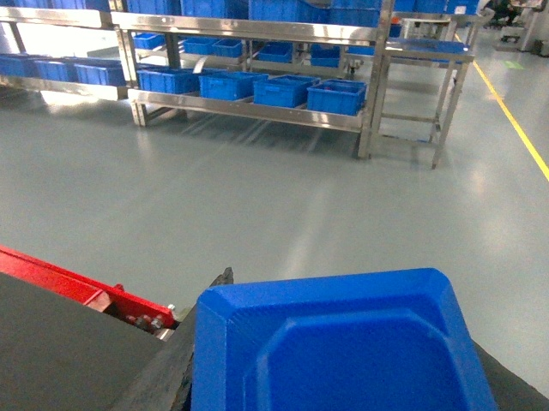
The surface at 69,77 appears at a camera distance of 2.92 m.
The surface at 220,27 appears at a camera distance of 2.30 m.
The 3D distance between the surface at 69,77 and the surface at 312,342 comes to 3.59 m.
The distance between the camera and the surface at 431,361 comes out to 0.06 m.
The distance from the camera to the surface at 312,342 is 0.06 m.
From the surface at 431,361 to the surface at 316,116 it is 2.49 m.
The distance from the camera to the surface at 161,92 is 2.71 m.
In the real scene, the surface at 220,27 and the surface at 161,92 are separated by 0.73 m, point to point.
